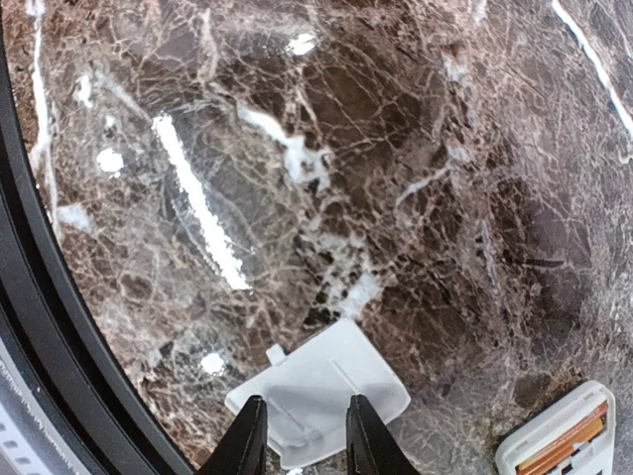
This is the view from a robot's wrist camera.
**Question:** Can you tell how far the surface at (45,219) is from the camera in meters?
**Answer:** about 0.091 metres

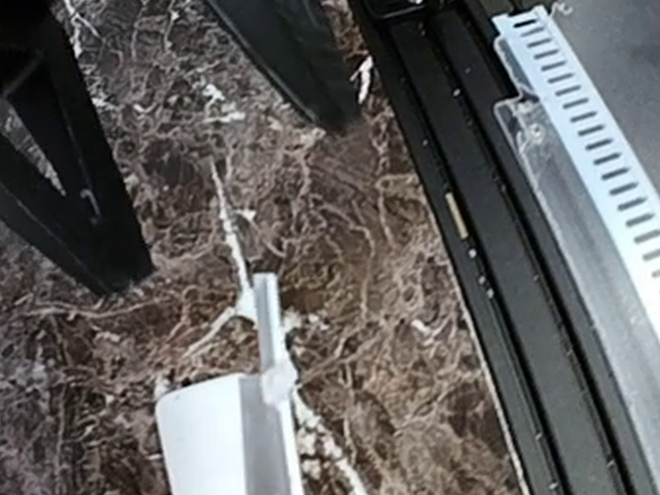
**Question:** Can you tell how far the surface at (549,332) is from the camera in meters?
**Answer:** about 0.334 metres

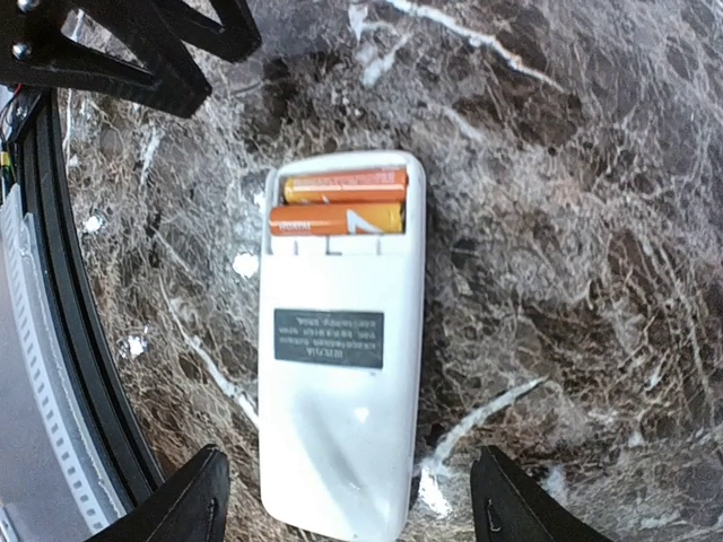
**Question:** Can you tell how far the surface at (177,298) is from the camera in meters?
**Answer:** about 0.165 metres

